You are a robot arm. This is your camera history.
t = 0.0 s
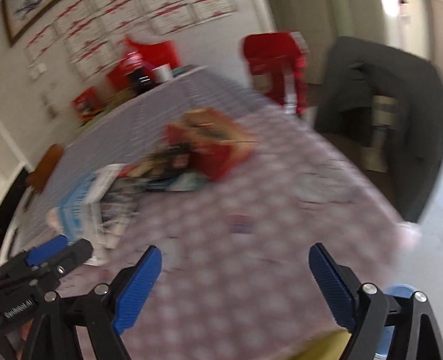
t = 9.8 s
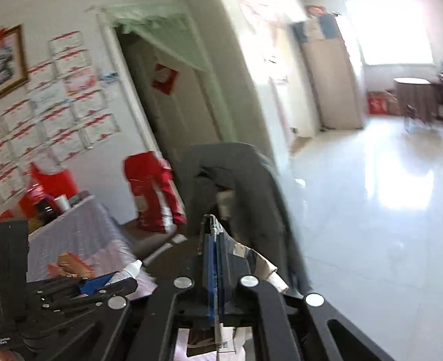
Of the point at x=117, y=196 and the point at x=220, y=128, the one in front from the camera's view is the point at x=117, y=196.
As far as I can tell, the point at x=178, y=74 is 211.9 cm from the camera.
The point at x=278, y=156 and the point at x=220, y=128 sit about 69.9 cm from each other.
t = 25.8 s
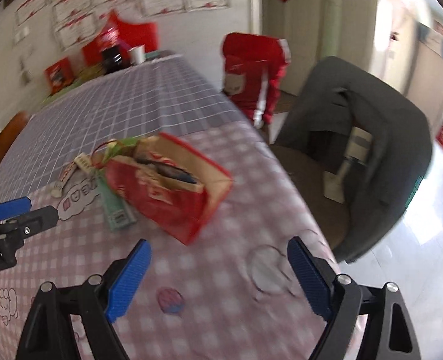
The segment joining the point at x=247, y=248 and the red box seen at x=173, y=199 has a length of 7.7 cm.
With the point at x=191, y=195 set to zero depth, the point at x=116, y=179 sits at 3.4 cm.
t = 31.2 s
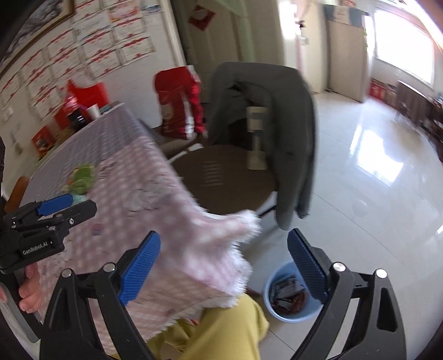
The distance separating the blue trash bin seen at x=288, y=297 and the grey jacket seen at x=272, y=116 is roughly 74.5 cm.
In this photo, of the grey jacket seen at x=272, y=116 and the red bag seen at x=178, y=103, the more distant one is the red bag.
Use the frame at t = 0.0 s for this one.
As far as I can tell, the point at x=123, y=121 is 67.2 cm from the camera.
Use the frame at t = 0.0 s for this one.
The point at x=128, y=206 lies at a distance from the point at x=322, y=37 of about 228.8 cm.
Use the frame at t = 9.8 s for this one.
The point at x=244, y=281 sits 7.6 cm from the camera.
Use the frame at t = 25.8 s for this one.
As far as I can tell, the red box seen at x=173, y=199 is 15.7 cm from the camera.
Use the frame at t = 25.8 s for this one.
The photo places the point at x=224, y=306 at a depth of 12.7 cm.
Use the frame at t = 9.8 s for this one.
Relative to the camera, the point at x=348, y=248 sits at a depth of 103.1 cm.
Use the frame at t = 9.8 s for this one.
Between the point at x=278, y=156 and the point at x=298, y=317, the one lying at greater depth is the point at x=278, y=156.
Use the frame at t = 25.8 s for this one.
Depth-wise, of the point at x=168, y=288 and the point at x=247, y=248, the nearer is the point at x=168, y=288.
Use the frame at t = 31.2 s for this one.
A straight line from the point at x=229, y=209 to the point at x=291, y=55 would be 189.0 cm long.
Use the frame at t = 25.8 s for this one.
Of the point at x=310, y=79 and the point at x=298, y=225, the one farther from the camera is the point at x=310, y=79.
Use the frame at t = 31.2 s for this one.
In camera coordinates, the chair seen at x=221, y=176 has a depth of 65.9 cm.
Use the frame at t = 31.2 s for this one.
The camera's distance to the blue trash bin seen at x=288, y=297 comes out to 60.5 cm.
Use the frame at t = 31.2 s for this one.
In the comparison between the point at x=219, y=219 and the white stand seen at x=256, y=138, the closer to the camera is the point at x=219, y=219.
